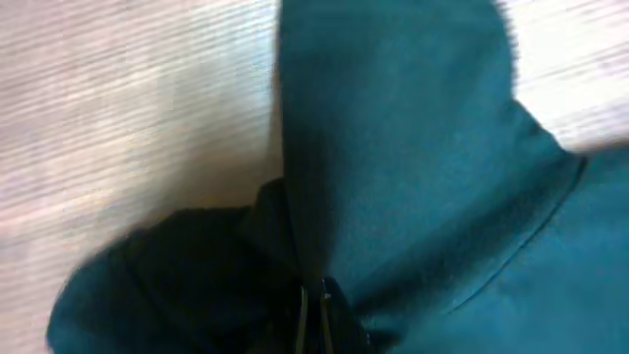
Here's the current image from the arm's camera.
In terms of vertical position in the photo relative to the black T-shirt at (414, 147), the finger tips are further down.
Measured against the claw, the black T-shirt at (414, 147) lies right.
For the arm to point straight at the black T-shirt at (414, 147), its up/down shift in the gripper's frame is 2.5 cm up.
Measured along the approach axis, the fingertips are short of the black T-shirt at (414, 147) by 5.3 cm.
